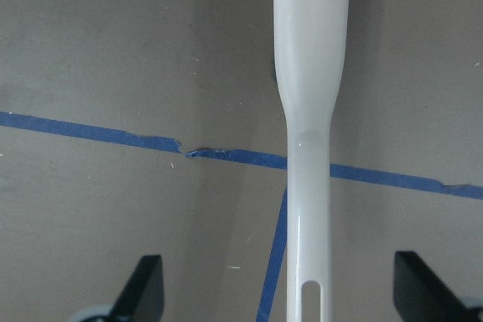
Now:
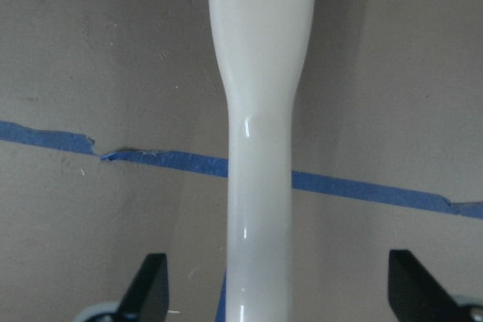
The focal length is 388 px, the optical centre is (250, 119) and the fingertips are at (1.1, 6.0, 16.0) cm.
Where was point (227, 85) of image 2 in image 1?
[287, 110]
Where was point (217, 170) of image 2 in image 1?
[269, 163]
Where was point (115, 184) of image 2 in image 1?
[195, 174]
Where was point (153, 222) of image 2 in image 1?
[222, 201]
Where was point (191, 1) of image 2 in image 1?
[252, 42]
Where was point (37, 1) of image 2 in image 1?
[142, 44]
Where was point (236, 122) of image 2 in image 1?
[292, 137]
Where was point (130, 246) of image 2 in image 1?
[205, 219]
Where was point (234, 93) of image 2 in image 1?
[291, 116]
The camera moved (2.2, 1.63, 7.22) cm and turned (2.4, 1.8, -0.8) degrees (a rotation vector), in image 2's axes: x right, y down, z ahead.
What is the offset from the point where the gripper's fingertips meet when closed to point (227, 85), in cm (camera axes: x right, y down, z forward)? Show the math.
In image 1: (287, 110)
Lens distortion: small
With the camera's turn undone = (287, 110) rotated by (-2.4, -1.8, 0.8) degrees = (275, 127)
Parallax in x = 275 − 227 = 48 px
Pixels from centre = 275 − 250 = 25 px
Depth = (focal length × move right − pixels from centre × move ahead) / parallax = (388 × 2.2 − 25 × 7.22) / 48 = (853.6 − 180.5) / 48 = 673.1 / 48 = 14.0 cm
Right of the camera = (x − centre x) × depth / focal length = (227 − 250) × 14.0 / 388 = -0.8 cm
Down from the camera = (y − centre y) × depth / focal length = (85 − 119) × 14.0 / 388 = -1.2 cm
From the fingertips = (right, down, depth) − fingertips = (-0.8, -1.2, 14.0) − (1.1, 6.0, 16.0) = (-1.9, -7.2, -2.0) cm
Is that point where the fingertips would close? no
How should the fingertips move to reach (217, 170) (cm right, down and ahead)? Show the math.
In image 1: (269, 163)
Lens distortion: small
With the camera's turn undone = (269, 163) rotated by (-2.4, -1.8, 0.8) degrees = (256, 180)
Parallax in x = 256 − 217 = 39 px
Pixels from centre = 256 − 250 = 6 px
Depth = (focal length × move right − pixels from centre × move ahead) / parallax = (388 × 2.2 − 6 × 7.22) / 39 = (853.6 − 43.32) / 39 = 810.28 / 39 = 20.8 cm
Right of the camera = (x − centre x) × depth / focal length = (217 − 250) × 20.8 / 388 = -1.8 cm
Down from the camera = (y − centre y) × depth / focal length = (170 − 119) × 20.8 / 388 = 2.7 cm
From the fingertips = (right, down, depth) − fingertips = (-1.8, 2.7, 20.8) − (1.1, 6.0, 16.0) = (-2.9, -3.3, 4.8) cm
Is that point where the fingertips would close? no
